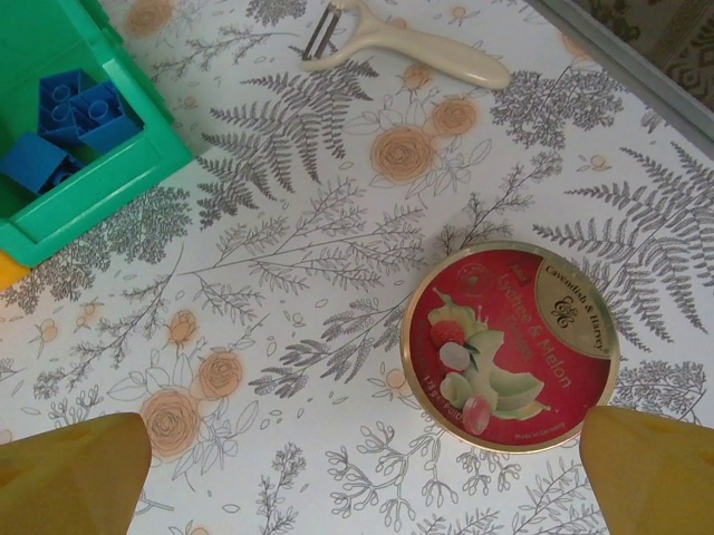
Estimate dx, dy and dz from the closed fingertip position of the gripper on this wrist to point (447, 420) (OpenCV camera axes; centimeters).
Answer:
(3.8, 3.4, 10.3)

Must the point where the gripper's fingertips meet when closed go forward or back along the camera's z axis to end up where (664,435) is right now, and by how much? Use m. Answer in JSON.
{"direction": "back", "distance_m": 0.017}

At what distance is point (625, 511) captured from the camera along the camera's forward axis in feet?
0.264

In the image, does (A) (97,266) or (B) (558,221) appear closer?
(B) (558,221)

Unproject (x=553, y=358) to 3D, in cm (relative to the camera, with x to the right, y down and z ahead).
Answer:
(8.8, 4.1, 19.7)

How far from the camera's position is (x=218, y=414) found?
0.824ft

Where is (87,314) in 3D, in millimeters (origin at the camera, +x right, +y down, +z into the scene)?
(-176, 31, 279)

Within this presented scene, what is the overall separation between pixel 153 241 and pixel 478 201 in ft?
0.688

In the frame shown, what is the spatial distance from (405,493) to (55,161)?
0.287 m

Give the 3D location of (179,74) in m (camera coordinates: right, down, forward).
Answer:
(-0.134, -0.143, 0.319)

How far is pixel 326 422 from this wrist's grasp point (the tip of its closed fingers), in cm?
15.8

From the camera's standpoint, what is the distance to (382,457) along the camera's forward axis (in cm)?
23.2

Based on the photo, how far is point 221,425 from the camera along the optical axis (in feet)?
0.817

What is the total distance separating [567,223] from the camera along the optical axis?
0.250m

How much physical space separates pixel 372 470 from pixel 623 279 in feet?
0.564

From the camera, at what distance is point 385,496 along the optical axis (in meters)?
0.227

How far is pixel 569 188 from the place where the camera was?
0.255 meters

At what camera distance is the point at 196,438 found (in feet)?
0.818

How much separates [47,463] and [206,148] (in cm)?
26.2

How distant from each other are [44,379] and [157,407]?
82 millimetres

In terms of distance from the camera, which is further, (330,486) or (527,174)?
(527,174)

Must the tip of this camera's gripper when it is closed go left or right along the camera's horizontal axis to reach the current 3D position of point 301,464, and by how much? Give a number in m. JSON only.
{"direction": "left", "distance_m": 0.033}

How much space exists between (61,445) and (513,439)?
17.2 centimetres

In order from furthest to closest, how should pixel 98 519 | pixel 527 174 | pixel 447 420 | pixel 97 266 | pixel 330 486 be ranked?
pixel 97 266
pixel 527 174
pixel 330 486
pixel 447 420
pixel 98 519

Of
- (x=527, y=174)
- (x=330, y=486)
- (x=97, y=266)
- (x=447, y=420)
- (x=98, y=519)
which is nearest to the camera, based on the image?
(x=98, y=519)

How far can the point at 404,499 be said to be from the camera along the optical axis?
8.86 inches

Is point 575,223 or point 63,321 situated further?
point 63,321
